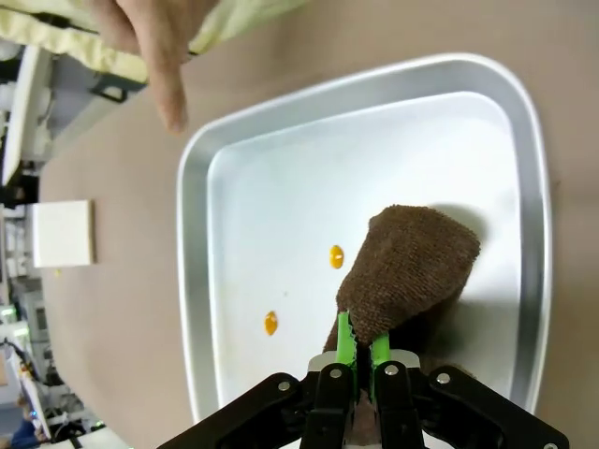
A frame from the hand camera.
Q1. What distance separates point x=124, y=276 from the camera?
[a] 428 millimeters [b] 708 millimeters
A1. [a] 428 millimeters

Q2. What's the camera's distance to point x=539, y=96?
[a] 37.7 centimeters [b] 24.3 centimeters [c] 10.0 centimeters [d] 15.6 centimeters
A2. [d] 15.6 centimeters

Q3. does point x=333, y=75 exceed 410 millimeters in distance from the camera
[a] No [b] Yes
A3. [a] No

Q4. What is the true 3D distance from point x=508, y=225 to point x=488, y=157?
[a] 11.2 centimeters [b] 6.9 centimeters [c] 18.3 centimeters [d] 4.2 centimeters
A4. [d] 4.2 centimeters

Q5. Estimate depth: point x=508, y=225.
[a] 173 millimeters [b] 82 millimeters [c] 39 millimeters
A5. [a] 173 millimeters

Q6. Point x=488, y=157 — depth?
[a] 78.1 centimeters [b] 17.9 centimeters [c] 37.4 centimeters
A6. [b] 17.9 centimeters

